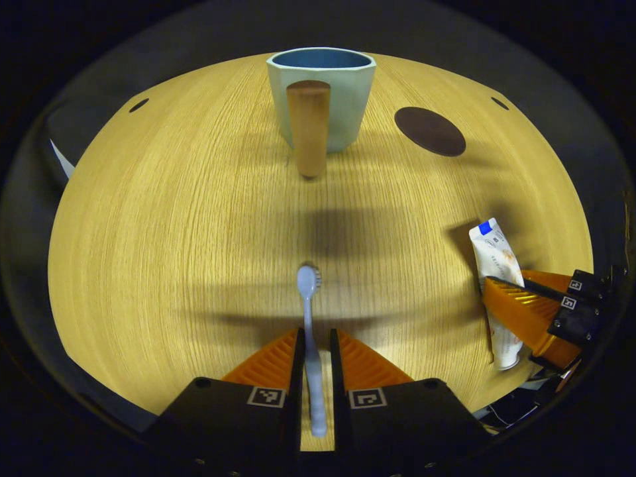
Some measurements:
Find which of pixel (233, 358) and pixel (462, 195) lies farther from the camera.
Pixel (462, 195).
Which of pixel (271, 189) and pixel (398, 320) is at the front, depth-wise?
Pixel (398, 320).
Would you say pixel (270, 190) sits under 10 cm away from the camera? (yes/no)
No.
Depth of pixel (475, 361) from the viewer? Roughly is fine.
Approximately 16 cm.
From where this photo was taken, how far away is pixel (421, 342)? Roughly is fine.
Approximately 17 cm.
What's the distance between pixel (270, 190) and pixel (421, 342)? Roughly is fine.
Approximately 23 cm.
Kindly provide the distance between pixel (271, 189) and pixel (475, 361). Roughly is fine.
Approximately 33 cm.
